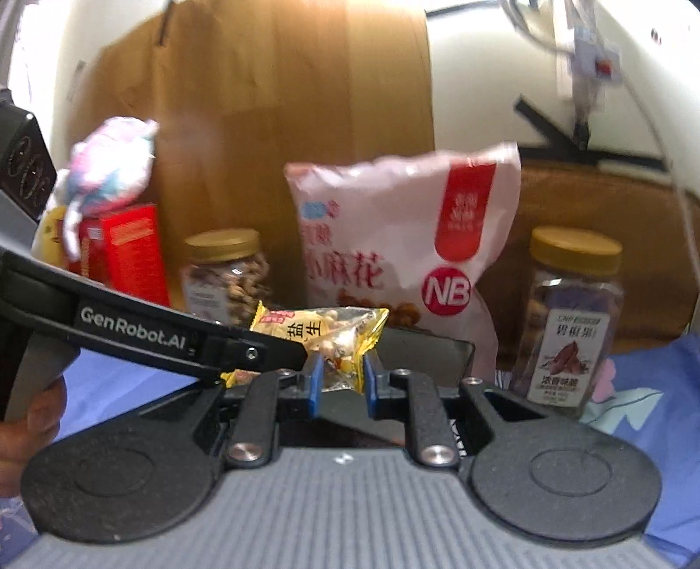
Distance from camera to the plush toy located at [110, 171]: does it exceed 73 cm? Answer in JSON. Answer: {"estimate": false}
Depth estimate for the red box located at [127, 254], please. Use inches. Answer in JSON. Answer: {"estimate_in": 15.1}
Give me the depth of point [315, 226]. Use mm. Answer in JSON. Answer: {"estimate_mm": 323}
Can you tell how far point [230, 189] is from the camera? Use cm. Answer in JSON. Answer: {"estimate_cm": 40.6}
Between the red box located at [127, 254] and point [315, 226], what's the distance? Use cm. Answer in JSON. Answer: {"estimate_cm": 28.2}
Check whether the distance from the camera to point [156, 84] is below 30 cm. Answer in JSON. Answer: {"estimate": false}
